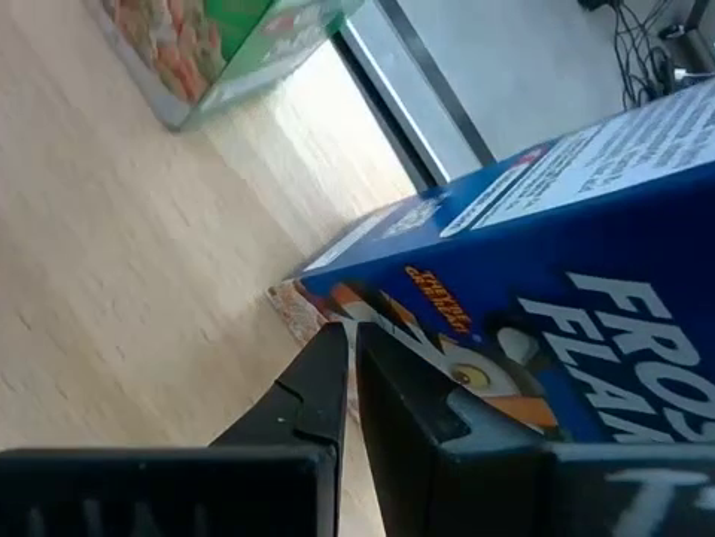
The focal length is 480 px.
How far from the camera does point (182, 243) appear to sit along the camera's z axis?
0.13 meters

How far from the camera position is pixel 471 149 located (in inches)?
60.03

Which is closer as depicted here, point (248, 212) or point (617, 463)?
point (617, 463)

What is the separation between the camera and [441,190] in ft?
0.39

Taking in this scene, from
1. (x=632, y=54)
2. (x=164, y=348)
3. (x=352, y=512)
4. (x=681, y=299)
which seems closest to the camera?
(x=681, y=299)

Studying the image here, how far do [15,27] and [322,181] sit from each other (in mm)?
90

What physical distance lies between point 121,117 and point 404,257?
85 millimetres

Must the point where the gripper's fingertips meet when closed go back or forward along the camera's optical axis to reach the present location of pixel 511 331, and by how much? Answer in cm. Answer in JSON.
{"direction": "back", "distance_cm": 2.3}

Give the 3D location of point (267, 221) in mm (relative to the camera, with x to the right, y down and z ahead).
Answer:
(-27, -14, 143)

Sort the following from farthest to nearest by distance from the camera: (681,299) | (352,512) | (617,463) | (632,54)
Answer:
1. (632,54)
2. (352,512)
3. (681,299)
4. (617,463)

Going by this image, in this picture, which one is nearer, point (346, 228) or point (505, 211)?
point (505, 211)

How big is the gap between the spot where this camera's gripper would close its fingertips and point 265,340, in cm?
3.9

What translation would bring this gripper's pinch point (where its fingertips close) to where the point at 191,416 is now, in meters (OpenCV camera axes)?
(-0.044, 0.020, 0.013)

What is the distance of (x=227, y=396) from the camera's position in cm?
12.9

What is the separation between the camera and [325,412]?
0.07m

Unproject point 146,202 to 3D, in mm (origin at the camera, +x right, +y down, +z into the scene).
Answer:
(-55, -17, 123)

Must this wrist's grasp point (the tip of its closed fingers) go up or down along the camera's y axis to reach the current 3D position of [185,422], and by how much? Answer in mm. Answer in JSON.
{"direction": "down", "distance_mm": 21}

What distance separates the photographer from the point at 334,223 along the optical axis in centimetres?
15.6

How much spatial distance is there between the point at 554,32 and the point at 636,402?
214.9cm

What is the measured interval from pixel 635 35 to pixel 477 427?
271.7 cm

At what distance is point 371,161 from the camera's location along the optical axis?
0.17 meters

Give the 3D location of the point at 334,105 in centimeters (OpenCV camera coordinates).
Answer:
(-0.8, -5.4, 16.3)

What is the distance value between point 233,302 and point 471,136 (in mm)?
1510

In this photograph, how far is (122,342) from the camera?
11.6 cm

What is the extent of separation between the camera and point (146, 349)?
0.12m

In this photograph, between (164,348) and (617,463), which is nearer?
(617,463)

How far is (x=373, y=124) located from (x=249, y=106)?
4.6 cm
